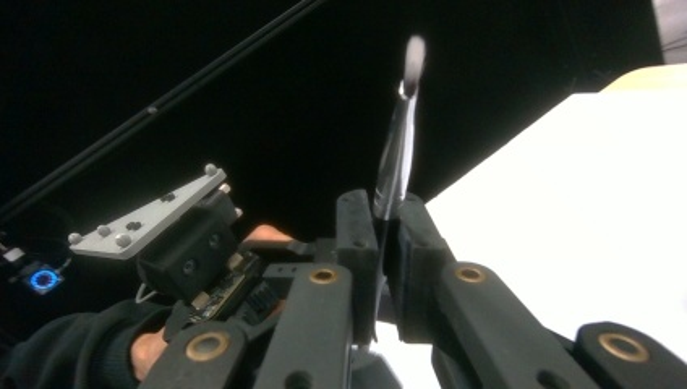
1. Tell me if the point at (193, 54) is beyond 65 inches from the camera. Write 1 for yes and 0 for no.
0
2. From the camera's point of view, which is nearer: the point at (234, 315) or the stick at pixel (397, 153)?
the stick at pixel (397, 153)
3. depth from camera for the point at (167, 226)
about 6.7 inches
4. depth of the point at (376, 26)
about 39.7 inches
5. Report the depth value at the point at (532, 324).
about 2.2 inches
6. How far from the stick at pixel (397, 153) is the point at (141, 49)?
about 38.5 inches
